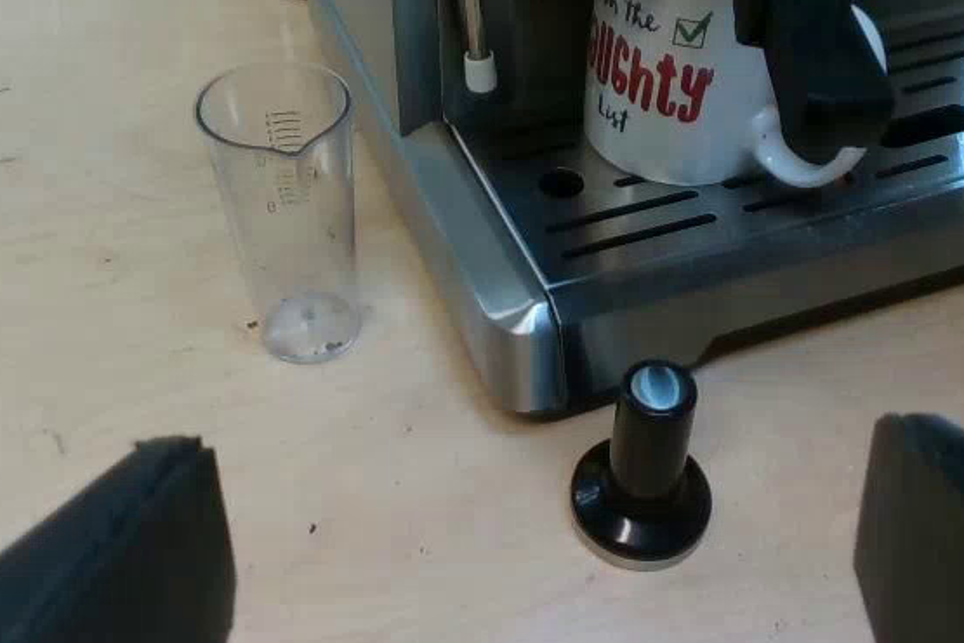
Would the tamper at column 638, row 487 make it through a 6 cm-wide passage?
Yes.
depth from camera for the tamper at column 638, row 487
35.2 cm.
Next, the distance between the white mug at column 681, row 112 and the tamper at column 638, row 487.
14.1 cm.
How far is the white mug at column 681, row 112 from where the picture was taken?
39.6 cm.
